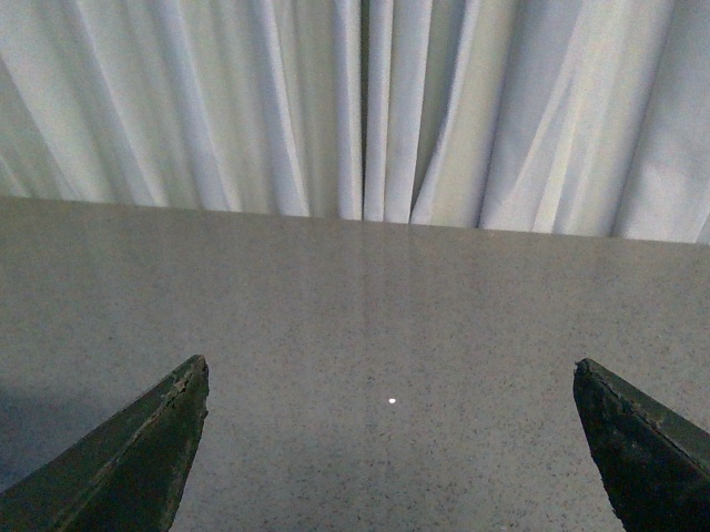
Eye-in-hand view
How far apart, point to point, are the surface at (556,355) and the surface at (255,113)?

roughly 50.2cm

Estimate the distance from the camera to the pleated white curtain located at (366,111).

roughly 58.4cm

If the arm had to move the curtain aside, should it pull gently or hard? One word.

Gently

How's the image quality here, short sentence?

It's a bit soft and grainy with dull lighting, but the scene is readable.

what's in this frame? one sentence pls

Two dark gripper fingers reach in over a speckled grey-brown surface with a tiny pale dot on it, and a whitish curtain hangs behind.

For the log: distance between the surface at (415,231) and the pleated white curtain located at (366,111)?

roughly 18.0cm

